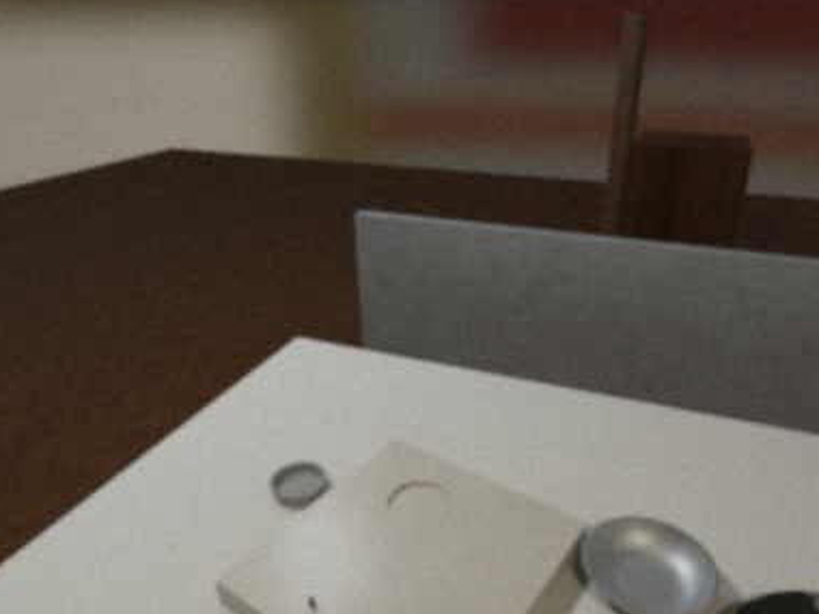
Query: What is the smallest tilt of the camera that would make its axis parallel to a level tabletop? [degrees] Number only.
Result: 24
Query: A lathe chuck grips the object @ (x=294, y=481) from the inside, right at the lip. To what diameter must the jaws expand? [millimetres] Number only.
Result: 44
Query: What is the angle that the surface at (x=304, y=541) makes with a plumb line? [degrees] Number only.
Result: 90
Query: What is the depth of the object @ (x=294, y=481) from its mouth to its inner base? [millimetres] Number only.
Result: 8
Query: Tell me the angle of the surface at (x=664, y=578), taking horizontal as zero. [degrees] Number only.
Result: 2
